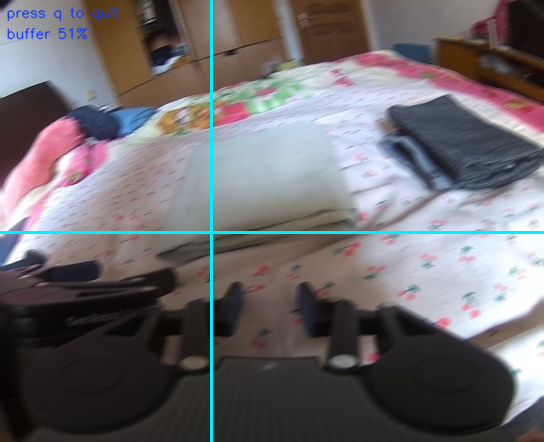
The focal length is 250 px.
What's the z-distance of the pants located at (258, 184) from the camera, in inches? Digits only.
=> 10.4
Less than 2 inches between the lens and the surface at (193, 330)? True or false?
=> false
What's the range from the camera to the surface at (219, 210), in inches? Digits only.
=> 9.4
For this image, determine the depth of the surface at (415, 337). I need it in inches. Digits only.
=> 2.4
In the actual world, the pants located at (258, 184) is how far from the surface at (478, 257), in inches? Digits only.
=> 8.6
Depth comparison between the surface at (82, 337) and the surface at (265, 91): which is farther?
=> surface at (265, 91)
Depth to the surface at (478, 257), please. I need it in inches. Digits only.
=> 5.2
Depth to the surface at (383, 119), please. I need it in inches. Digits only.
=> 15.8
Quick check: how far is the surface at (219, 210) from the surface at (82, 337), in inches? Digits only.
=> 7.6
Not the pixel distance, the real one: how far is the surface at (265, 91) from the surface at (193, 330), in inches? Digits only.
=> 36.1
